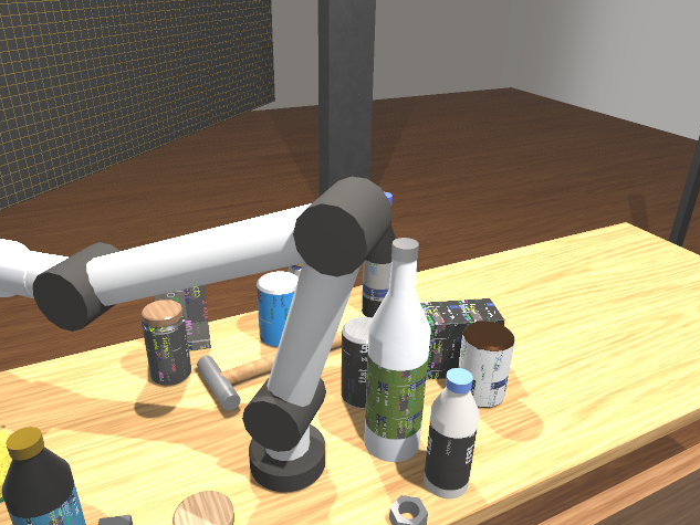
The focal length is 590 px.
How far is pixel 440,397 from me, looking through this camera? Round it.
0.69 m
Say how far the bottle @ 397,363 is from the can @ 274,304. Round it.
0.31 m
which is nearer, the bottle @ 397,363 or pixel 453,311
the bottle @ 397,363
how far is pixel 440,397 from pixel 655,490 in real life
Round it.
0.25 m
What's the camera's distance to the can @ 274,304? Round it.
0.96 m
What's the z-distance of pixel 655,490 from the camera? Round it.
0.50 m
How far is pixel 133,318 away from pixel 607,255? Round it.
1.77 m
How far back from the lens is pixel 206,481? Round it.
0.75 m
